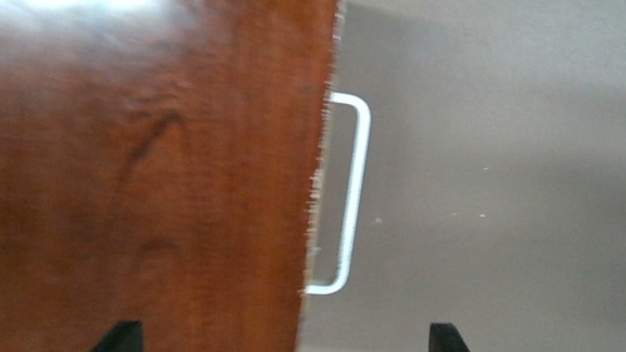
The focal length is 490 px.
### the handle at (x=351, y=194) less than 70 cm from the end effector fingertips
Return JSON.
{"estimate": true}

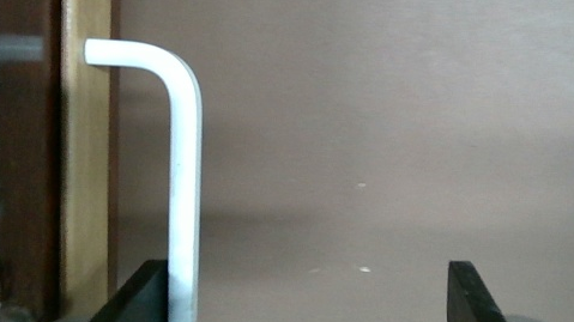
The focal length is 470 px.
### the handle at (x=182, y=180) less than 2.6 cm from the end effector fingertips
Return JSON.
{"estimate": false}

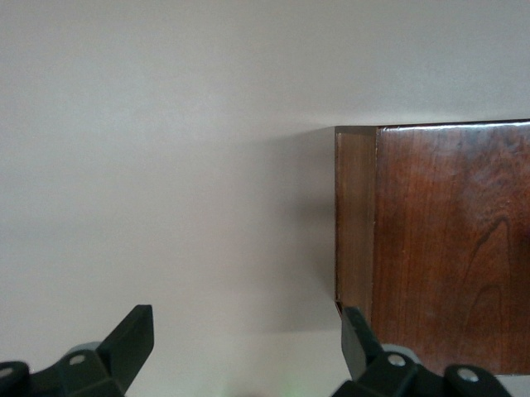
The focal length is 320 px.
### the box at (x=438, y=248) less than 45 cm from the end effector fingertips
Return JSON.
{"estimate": true}

